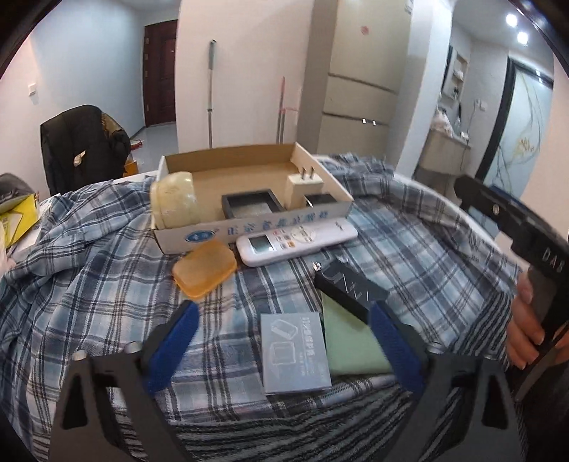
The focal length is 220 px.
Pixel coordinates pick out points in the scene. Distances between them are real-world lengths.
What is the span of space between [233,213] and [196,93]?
1483 millimetres

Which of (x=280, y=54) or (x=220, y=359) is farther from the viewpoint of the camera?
(x=280, y=54)

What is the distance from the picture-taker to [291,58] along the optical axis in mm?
1223

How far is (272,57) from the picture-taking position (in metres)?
1.196

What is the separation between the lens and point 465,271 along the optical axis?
0.802 feet

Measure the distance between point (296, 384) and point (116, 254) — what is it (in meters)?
0.233

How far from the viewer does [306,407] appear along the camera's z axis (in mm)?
115

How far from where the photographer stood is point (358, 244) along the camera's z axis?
265 mm

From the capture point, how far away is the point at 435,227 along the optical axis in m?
0.306

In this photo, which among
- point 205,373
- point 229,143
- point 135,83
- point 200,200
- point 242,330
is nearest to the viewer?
point 205,373

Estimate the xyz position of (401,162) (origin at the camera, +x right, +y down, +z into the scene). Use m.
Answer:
(0.958, -0.568, 1.553)

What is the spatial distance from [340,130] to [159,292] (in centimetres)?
133.0

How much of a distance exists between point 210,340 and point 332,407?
0.107 m

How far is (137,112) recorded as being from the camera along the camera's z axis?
2792 millimetres

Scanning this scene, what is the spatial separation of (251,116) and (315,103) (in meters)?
0.512

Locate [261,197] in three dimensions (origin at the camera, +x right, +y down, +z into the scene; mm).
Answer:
(-31, -46, 293)

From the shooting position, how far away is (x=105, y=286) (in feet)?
0.557

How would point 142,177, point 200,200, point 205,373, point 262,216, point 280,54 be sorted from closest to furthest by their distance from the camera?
point 205,373
point 262,216
point 200,200
point 142,177
point 280,54

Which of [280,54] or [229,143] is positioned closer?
[280,54]

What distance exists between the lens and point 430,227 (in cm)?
31.4

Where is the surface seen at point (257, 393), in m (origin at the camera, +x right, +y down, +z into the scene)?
(-0.020, 0.118, 0.127)

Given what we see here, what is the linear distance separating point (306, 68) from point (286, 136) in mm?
581

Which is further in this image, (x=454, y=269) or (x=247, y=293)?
(x=454, y=269)
